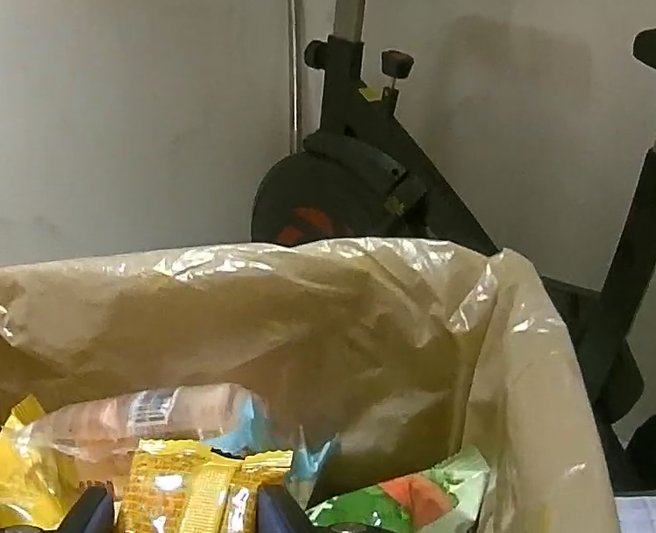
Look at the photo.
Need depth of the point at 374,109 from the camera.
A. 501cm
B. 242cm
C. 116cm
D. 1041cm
C
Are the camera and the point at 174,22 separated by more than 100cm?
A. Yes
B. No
A
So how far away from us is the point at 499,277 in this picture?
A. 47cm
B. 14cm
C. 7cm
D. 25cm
D
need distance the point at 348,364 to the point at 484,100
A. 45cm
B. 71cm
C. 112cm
C
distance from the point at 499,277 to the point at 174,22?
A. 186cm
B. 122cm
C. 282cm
B
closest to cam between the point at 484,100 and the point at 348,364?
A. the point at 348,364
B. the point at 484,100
A
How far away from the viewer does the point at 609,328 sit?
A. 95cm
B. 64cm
A
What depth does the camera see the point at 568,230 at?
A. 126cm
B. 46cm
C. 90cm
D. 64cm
A
